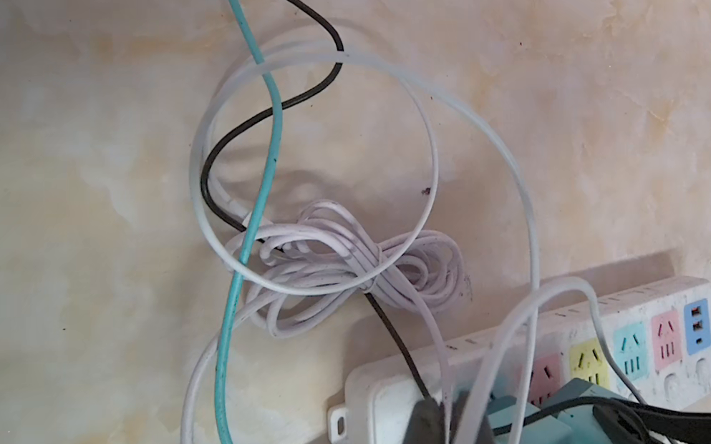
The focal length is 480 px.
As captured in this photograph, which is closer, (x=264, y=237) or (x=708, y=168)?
(x=264, y=237)

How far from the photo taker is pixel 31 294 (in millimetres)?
200

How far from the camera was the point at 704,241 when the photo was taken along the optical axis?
0.39 meters

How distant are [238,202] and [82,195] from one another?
56 millimetres

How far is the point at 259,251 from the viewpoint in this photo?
22.9 centimetres

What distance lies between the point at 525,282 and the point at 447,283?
2.89 inches

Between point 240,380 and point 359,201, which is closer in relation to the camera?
point 240,380

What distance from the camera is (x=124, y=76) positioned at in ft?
0.68

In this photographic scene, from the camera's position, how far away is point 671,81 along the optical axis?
37.5cm

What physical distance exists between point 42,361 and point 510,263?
227 mm

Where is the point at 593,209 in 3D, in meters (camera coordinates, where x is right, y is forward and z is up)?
(0.175, 0.329, 0.009)

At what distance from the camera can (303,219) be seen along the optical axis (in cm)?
23.2

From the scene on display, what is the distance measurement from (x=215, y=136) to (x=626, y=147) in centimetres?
30.1

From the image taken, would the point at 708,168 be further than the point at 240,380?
Yes

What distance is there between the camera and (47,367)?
0.664 ft

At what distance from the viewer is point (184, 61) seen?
21.7 centimetres

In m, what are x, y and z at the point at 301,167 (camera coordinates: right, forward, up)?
(-0.024, 0.239, 0.026)

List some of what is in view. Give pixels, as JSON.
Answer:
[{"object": "flat white cable", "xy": [528, 205]}]
